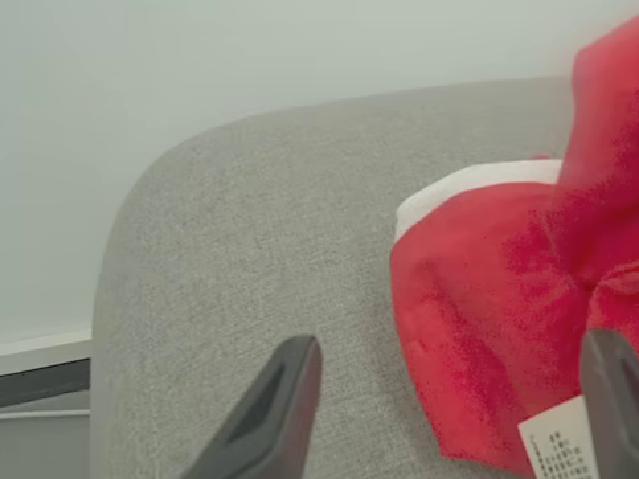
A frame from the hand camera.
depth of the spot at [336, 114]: 32.3 cm.
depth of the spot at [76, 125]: 53.1 cm.
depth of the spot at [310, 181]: 28.1 cm.
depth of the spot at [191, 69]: 51.8 cm.
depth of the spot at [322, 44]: 52.0 cm.
